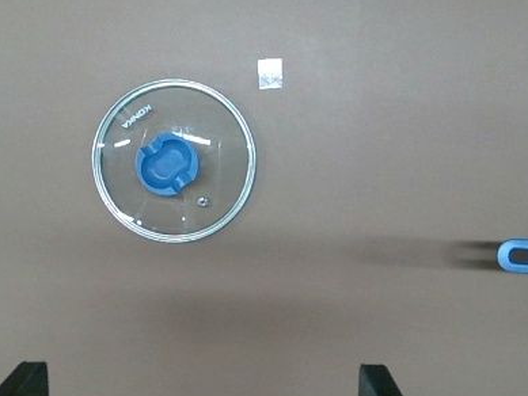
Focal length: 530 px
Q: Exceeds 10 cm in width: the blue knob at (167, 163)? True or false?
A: false
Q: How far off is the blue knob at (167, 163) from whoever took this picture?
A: 0.511 m
